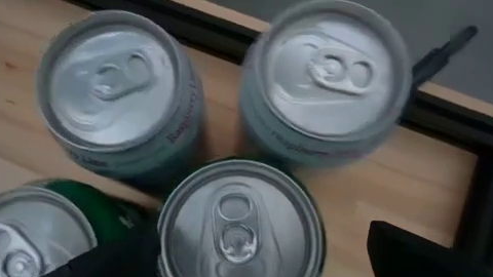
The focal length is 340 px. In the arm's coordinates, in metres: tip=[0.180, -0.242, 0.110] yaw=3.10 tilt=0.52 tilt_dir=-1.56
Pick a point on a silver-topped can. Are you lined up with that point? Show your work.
Silver-topped can: at (240, 243)
Spot straight below the gripper: (255, 235)
Gap right in the image ≈ -0.005 m
Gap up in the image ≈ -0.003 m
Image right, in the arm's axes = (cos(yaw), sin(yaw)) = (cos(3.10), sin(3.10)) = (-0.999, 0.042)
Image up, in the arm's axes = (-sin(yaw), cos(yaw)) = (-0.042, -0.999)
Move = gap right × image right + gap up × image up = -0.005 × (-0.999, 0.042) + (-0.003) × (-0.042, -0.999) = (0.005, 0.003) m
New position = tip + move = (0.180, -0.242) + (0.005, 0.003) = (0.185, -0.239) m
Distance to move = √(0.005² + 0.003²) = 0.006 m
Lined up (within 0.02 m)? 0.006 < 0.02, so yes
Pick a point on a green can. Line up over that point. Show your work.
Green can: at (25, 253)
Spot straight below the gripper: (255, 235)
Gap right in the image ≈ -0.076 m
Gap up in the image ≈ -0.006 m
Image right, in the arm's axes = (cos(yaw), sin(yaw)) = (cos(3.10), sin(3.10)) = (-0.999, 0.042)
Image up, in the arm's axes = (-sin(yaw), cos(yaw)) = (-0.042, -0.999)
Move = gap right × image right + gap up × image up = -0.076 × (-0.999, 0.042) + (-0.006) × (-0.042, -0.999) = (0.076, 0.003) m
New position = tip + move = (0.180, -0.242) + (0.076, 0.003) = (0.256, -0.239) m
Distance to move = √(0.076² + 0.003²) = 0.076 m
Lined up to begin with (within 0.02 m)? 0.076 ≥ 0.02, so no
